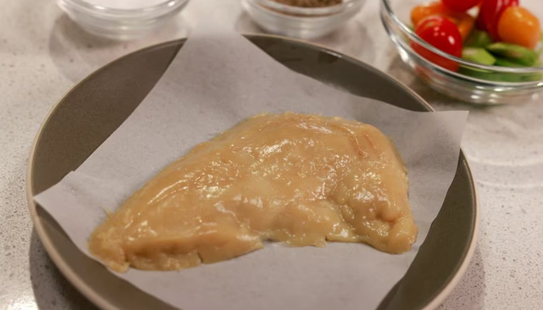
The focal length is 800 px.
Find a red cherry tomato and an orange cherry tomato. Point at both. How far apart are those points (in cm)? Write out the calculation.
Red cherry tomato: pixel (439, 40), depth ≈ 49.1 cm
Orange cherry tomato: pixel (519, 27), depth ≈ 49.9 cm
Difference in the image plane ≈ 5.3 cm
Depth difference = 49.9 - 49.1 = 0.8 cm
Distance = sqrt(difference in the image plane^2 + depth difference^2) = sqrt(5.3^2 + 0.8^2) = 5.4 cm
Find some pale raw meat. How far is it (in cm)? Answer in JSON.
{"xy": [264, 197], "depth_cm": 40.1}
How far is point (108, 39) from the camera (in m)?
0.503
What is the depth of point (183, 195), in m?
0.392
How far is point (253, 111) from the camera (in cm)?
45.8
